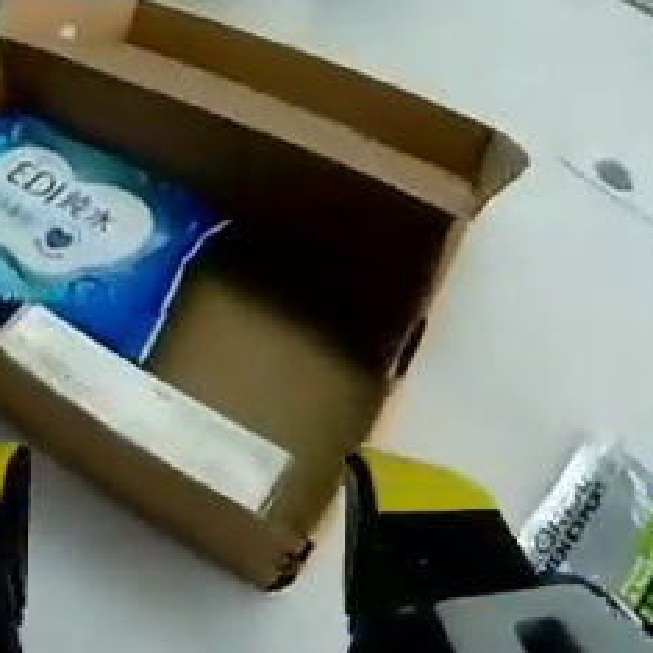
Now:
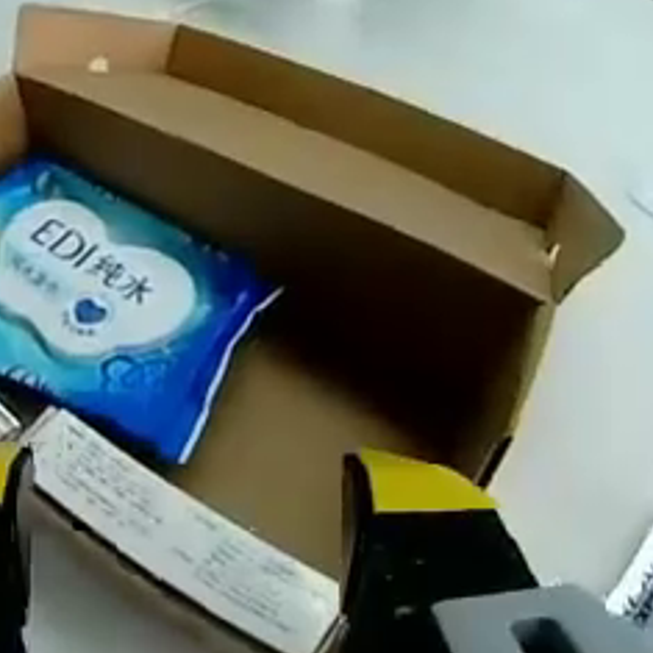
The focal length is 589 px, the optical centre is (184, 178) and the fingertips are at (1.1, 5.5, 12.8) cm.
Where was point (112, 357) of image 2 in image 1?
[79, 277]
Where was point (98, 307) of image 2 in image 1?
[66, 234]
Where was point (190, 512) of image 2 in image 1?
[147, 383]
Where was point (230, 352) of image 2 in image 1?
[182, 270]
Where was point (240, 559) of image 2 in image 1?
[195, 427]
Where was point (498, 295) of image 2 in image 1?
[419, 216]
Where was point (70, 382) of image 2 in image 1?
[41, 296]
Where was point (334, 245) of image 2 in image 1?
[277, 182]
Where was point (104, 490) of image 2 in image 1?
[72, 366]
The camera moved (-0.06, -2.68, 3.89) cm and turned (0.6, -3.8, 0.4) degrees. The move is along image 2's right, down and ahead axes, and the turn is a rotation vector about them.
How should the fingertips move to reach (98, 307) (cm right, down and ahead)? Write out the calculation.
Match in image 1: (66, 234)
Lens distortion: small
With the camera's turn undone = (66, 234) rotated by (-0.6, 3.8, -0.4) degrees = (106, 240)
Parallax in y = 240 − 307 = -67 px
Pixels from centre = 240 − 178 = 62 px
Depth = (focal length × move down − pixels from centre × move ahead) / parallax = (589 × (-2.68) − 62 × 3.89) / (-67) = (-1578.52 − 241.18) / (-67) = -1819.7 / (-67) = 27.2 cm
Right of the camera ≈ -4.1 cm
Down from the camera ≈ 6.1 cm
From the fingertips = (right, down, depth) − fingertips = (-4.1, 6.1, 27.2) − (1.1, 5.5, 12.8) = (-5.2, 0.6, 14.4) cm
Between the fingers? no
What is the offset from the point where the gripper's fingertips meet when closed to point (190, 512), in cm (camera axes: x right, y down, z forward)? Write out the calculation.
Match in image 1: (147, 383)
Lens distortion: too large to triangulate
Depth by eye ≈ 16.0 cm
Right of the camera ≈ 0.2 cm
Down from the camera ≈ 10.3 cm
From the fingertips = (right, down, depth) − fingertips = (0.2, 10.3, 16.0) − (1.1, 5.5, 12.8) = (-0.9, 4.8, 3.2) cm
Between the fingers? no
